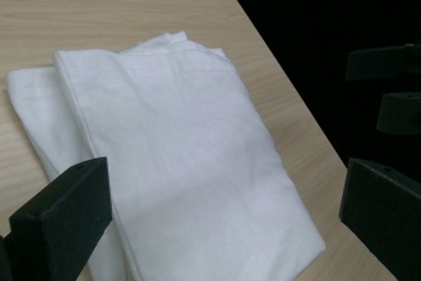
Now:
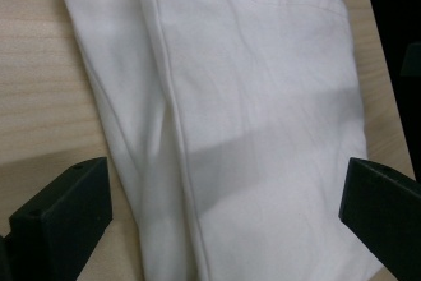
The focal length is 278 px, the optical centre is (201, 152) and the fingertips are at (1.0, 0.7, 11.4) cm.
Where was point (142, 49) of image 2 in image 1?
[71, 126]
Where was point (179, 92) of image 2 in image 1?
[97, 147]
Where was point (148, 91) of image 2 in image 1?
[79, 152]
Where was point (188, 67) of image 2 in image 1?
[101, 130]
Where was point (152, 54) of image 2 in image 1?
[77, 128]
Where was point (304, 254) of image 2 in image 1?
[231, 250]
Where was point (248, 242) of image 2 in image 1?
[172, 244]
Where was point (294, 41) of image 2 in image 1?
[191, 96]
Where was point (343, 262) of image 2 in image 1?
[276, 253]
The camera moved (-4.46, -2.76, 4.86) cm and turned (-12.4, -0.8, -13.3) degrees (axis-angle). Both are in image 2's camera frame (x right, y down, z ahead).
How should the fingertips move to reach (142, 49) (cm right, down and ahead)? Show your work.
Match in image 1: (71, 126)
Lens distortion: small
Corrected for the turn = (71, 126) rotated by (12.4, 0.8, 13.3) degrees = (86, 33)
Parallax in x = 86 - 142 = -56 px
Pixels from centre = 86 - 201 = -115 px
Depth = (focal length · move right - pixels from centre · move ahead) / parallax = (278 · (-4.46) - (-115) · 4.86) / (-56) = (-1239.88 - (-558.9)) / (-56) = -680.98 / (-56) = 12.2 cm
Right of the camera = (x - centre x) · depth / focal length = (142 - 201) · 12.2 / 278 = -2.6 cm
Down from the camera = (y - centre y) · depth / focal length = (49 - 152) · 12.2 / 278 = -4.5 cm
Offset = (right, down, depth) - fingertips = (-2.6, -4.5, 12.2) - (1.0, 0.7, 11.4) = (-3.6, -5.2, 0.8) cm
Is that point where the fingertips would close? no
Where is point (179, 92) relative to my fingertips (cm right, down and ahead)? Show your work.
Match in image 1: (97, 147)
Lens distortion: small
Corrected for the turn = (97, 147) rotated by (12.4, 0.8, 13.3) degrees = (109, 62)
Parallax in x = 109 - 179 = -70 px
Pixels from centre = 109 - 201 = -92 px
Depth = (focal length · move right - pixels from centre · move ahead) / parallax = (278 · (-4.46) - (-92) · 4.86) / (-70) = (-1239.88 - (-447.12)) / (-70) = -792.76 / (-70) = 11.3 cm
Right of the camera = (x - centre x) · depth / focal length = (179 - 201) · 11.3 / 278 = -0.9 cm
Down from the camera = (y - centre y) · depth / focal length = (92 - 152) · 11.3 / 278 = -2.4 cm
Offset = (right, down, depth) - fingertips = (-0.9, -2.4, 11.3) - (1.0, 0.7, 11.4) = (-1.9, -3.1, -0.1) cm
Is that point where the fingertips would close? no
